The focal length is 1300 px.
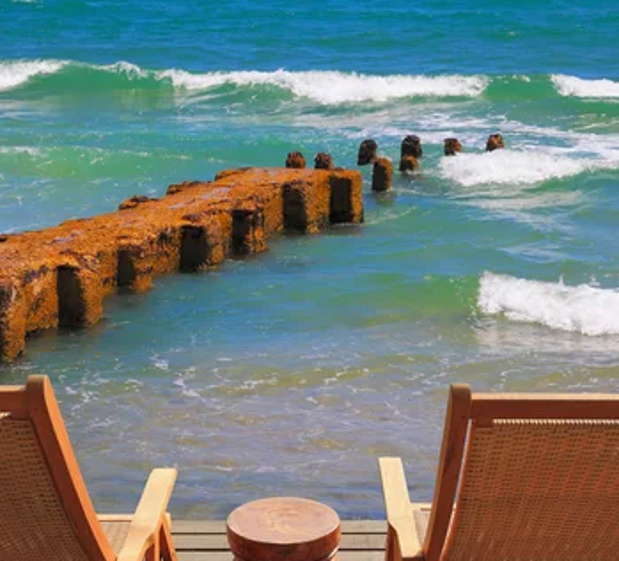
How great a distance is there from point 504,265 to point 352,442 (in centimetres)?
593

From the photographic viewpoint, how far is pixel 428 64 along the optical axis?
2981cm

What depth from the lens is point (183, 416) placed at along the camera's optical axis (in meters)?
8.61

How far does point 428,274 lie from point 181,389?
4295 millimetres

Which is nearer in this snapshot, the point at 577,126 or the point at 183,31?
the point at 577,126

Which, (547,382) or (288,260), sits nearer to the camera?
(547,382)

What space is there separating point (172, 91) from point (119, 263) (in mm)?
16016

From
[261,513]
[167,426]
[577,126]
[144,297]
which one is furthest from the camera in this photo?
[577,126]

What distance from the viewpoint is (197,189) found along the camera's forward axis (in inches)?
564

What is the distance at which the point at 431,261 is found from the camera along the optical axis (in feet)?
44.4

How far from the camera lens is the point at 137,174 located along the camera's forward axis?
1867 centimetres

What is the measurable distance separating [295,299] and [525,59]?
65.3ft

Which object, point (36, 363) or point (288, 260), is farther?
point (288, 260)

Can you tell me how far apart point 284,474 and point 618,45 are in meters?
26.4

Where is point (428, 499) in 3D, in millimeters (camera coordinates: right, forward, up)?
(665, 7250, -1226)

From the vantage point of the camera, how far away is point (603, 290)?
12165 mm

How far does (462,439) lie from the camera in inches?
134

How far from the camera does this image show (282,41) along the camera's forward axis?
106 ft

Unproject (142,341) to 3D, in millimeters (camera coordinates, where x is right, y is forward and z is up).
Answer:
(-1347, 10432, -494)

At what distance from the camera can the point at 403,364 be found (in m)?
9.83

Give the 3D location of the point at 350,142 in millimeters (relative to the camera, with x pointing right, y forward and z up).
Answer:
(686, 22065, 2322)

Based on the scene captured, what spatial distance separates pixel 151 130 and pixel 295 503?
63.0ft

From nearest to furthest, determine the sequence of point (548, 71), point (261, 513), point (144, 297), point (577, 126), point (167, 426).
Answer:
1. point (261, 513)
2. point (167, 426)
3. point (144, 297)
4. point (577, 126)
5. point (548, 71)
